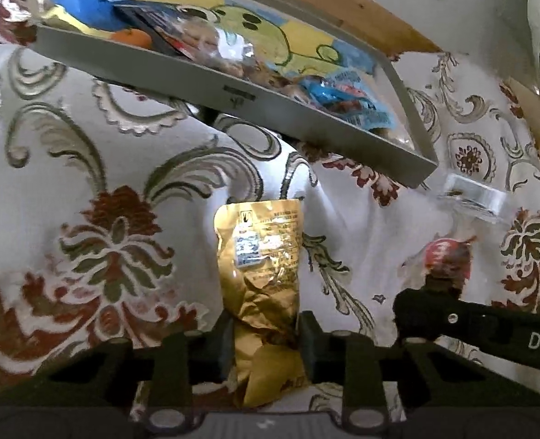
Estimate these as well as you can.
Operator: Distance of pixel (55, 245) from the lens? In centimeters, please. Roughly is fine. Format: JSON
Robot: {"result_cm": 16}
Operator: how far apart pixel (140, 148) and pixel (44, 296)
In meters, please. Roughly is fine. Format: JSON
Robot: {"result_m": 0.09}
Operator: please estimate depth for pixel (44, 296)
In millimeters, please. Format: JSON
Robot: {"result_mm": 147}
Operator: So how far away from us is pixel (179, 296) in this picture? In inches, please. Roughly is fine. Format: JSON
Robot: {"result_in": 7}
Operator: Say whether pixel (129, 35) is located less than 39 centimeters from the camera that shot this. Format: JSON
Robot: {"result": true}
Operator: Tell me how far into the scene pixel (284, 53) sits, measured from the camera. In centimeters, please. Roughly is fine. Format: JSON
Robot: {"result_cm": 36}
